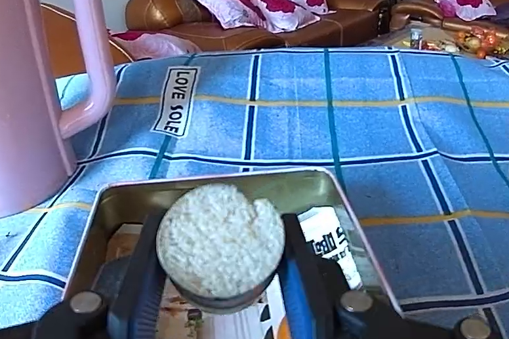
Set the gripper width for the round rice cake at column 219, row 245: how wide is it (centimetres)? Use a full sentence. For the round rice cake at column 219, row 245, the width is 3.2 centimetres.
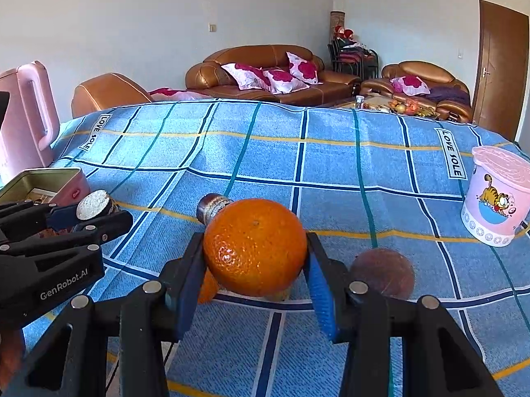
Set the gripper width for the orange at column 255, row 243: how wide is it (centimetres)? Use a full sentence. For the orange at column 255, row 243, the width is 4.5 centimetres.
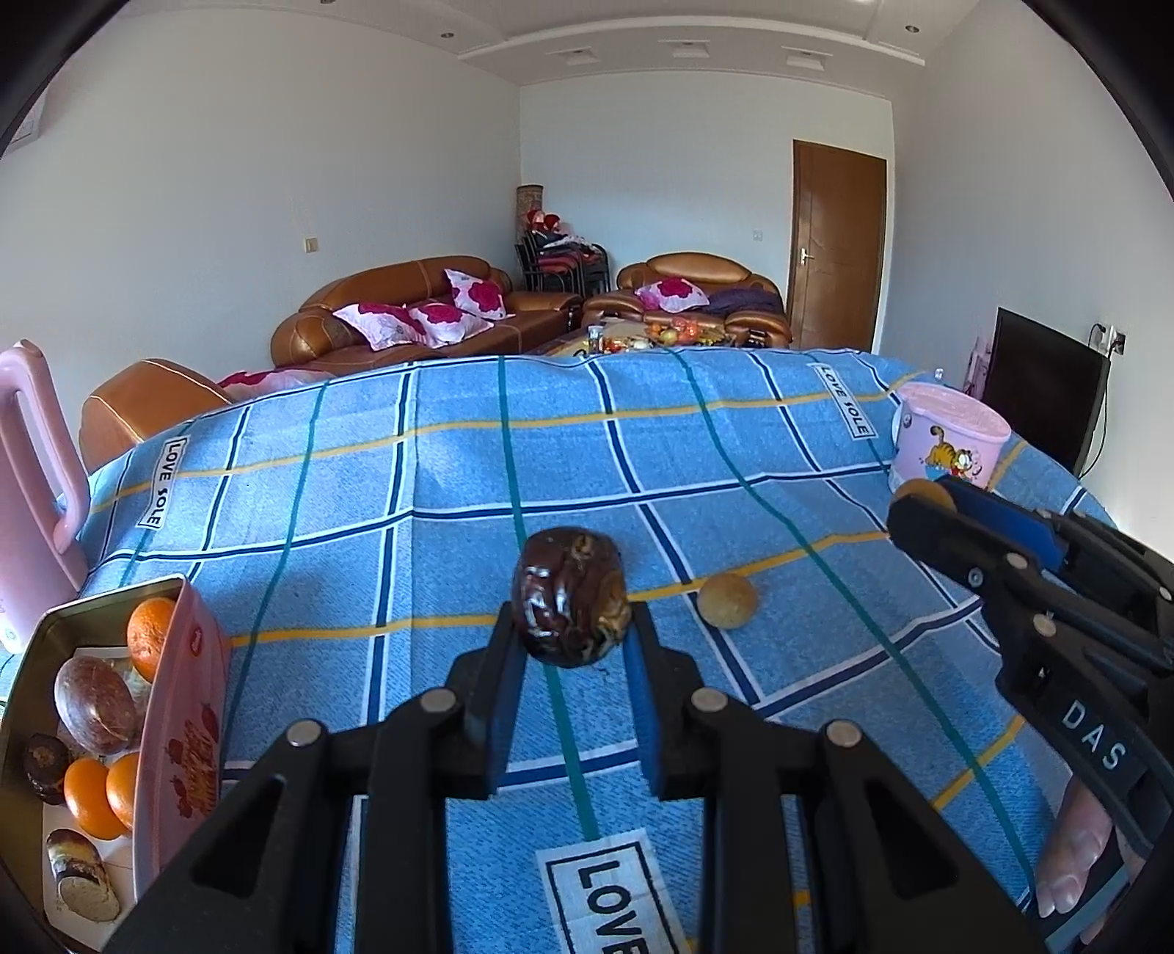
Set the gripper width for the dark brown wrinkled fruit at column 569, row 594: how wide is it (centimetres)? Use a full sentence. For the dark brown wrinkled fruit at column 569, row 594, the width is 2.8 centimetres.
